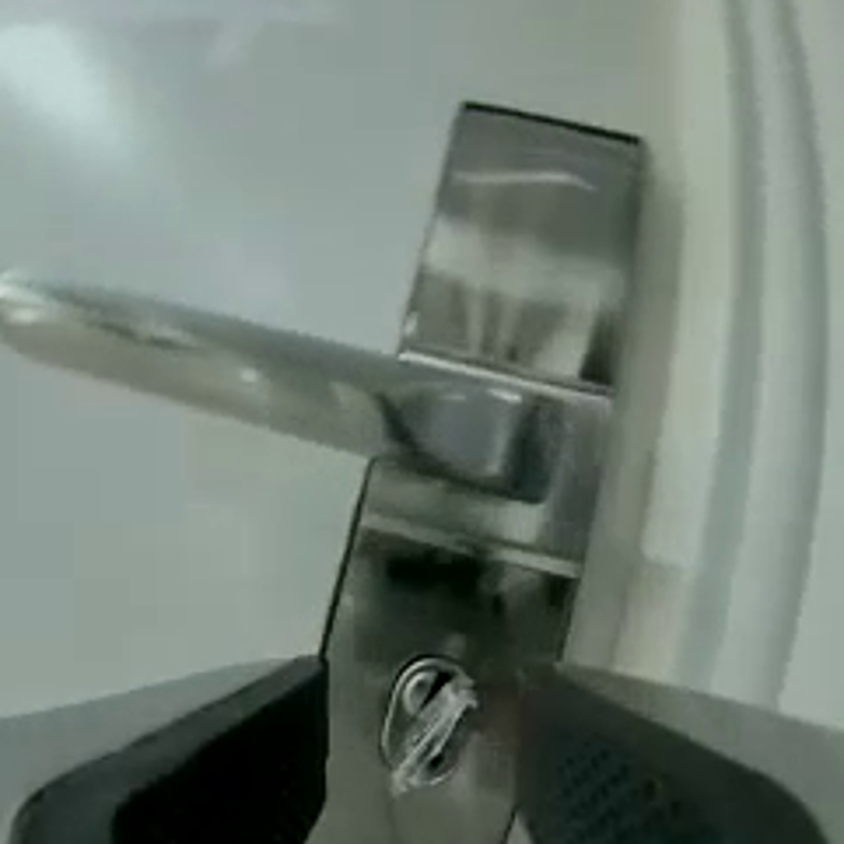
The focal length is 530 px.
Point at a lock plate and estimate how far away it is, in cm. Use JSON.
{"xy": [502, 299], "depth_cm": 16.2}
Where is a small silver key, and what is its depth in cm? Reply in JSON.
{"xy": [429, 712], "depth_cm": 13.3}
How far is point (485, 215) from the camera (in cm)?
16.9
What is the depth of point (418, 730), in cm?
13.3
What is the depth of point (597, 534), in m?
0.149
